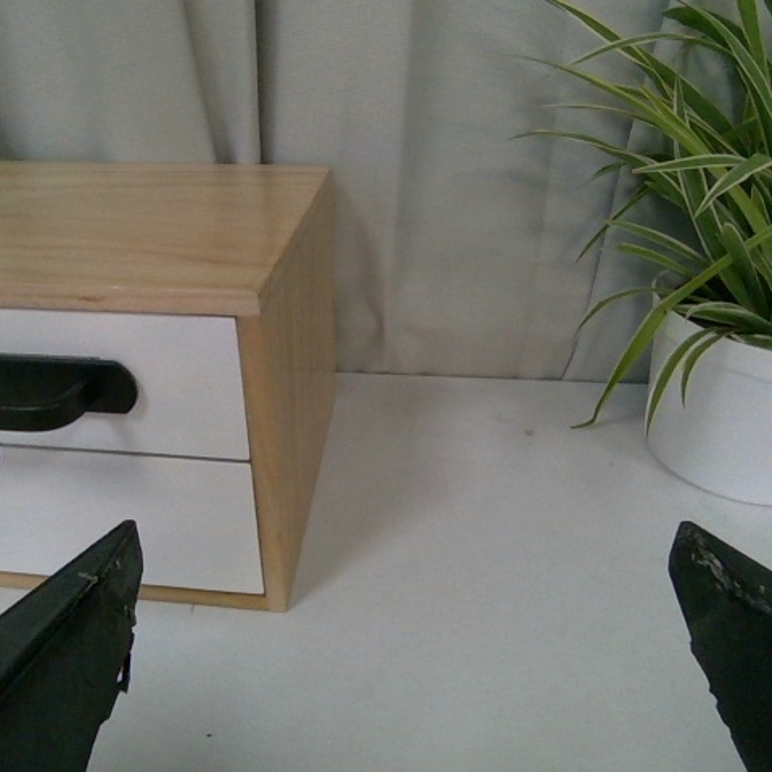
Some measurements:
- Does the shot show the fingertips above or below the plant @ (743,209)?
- Below.
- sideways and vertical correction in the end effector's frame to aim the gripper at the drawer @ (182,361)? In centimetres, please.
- Left 8 centimetres, down 7 centimetres.
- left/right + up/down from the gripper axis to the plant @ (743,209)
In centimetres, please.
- Right 25 centimetres, down 3 centimetres.
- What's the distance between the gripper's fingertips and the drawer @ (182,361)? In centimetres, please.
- 22 centimetres.
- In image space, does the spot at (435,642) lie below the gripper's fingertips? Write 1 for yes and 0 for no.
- 1.
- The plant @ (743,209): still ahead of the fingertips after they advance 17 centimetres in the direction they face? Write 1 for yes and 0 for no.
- 1
